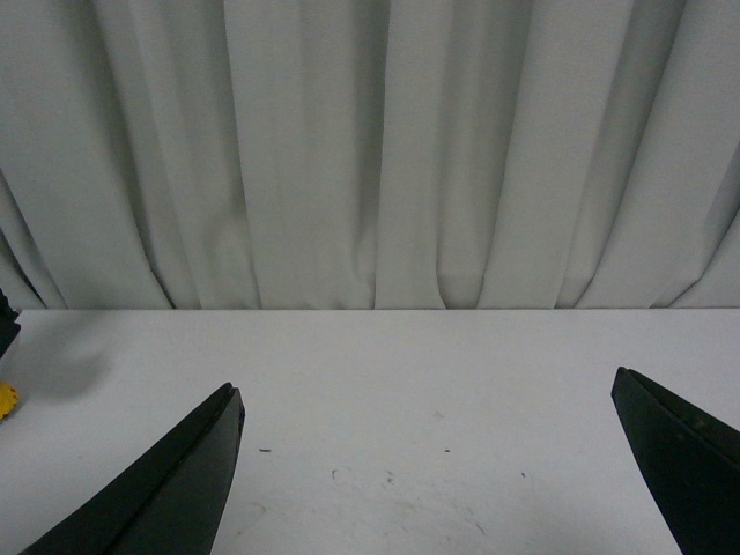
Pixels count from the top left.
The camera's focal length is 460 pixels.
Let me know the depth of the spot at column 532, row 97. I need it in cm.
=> 41.1 centimeters.
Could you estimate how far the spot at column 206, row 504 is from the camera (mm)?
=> 83 millimeters or so.
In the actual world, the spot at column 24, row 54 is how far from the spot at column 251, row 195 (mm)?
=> Around 227 millimeters.
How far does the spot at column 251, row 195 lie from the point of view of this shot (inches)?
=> 19.0 inches from the camera.
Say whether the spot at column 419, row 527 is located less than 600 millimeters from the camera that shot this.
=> Yes.
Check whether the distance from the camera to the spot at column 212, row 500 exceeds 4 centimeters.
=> Yes.
